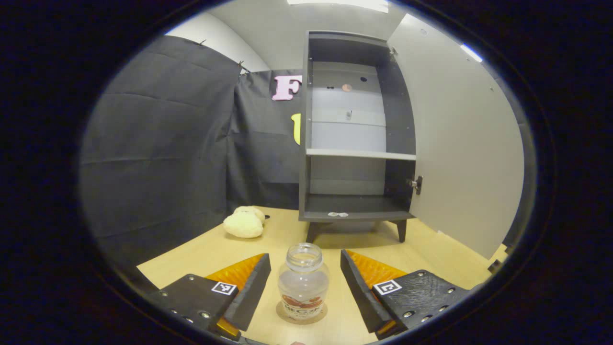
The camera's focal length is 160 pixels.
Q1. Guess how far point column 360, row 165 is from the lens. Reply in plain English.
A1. Looking through the camera, point column 360, row 165 is about 75.3 centimeters away.

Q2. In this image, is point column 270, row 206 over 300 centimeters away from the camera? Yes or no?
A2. No

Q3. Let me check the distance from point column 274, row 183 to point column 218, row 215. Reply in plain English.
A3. The Euclidean distance from point column 274, row 183 to point column 218, row 215 measures 58.1 centimeters.

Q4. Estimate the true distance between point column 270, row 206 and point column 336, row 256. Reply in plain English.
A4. A string stretched from point column 270, row 206 to point column 336, row 256 would measure 87.0 centimeters.

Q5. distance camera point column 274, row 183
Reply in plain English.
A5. Relative to the camera, point column 274, row 183 sits at a depth of 119.6 centimeters.

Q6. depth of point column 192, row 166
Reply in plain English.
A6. From the viewpoint of this photo, point column 192, row 166 is 84.7 centimeters away.

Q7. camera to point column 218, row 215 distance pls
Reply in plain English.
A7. Point column 218, row 215 lies at roughly 109.0 centimeters from the camera.

